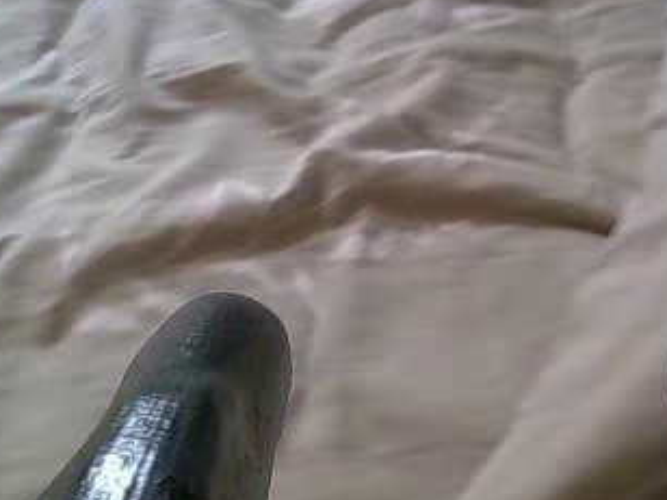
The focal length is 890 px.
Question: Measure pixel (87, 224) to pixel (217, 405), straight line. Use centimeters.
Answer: My estimate is 38.5 cm.

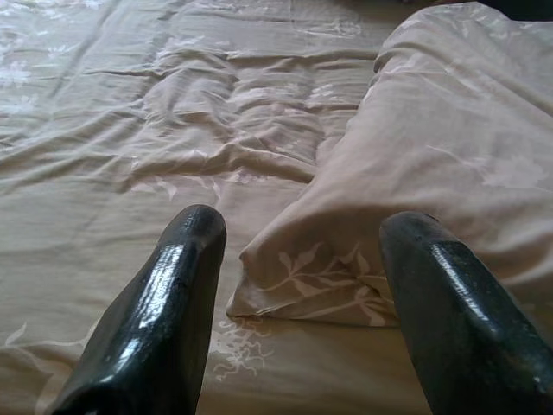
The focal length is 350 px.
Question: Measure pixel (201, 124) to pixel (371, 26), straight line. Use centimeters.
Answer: My estimate is 51.5 cm.

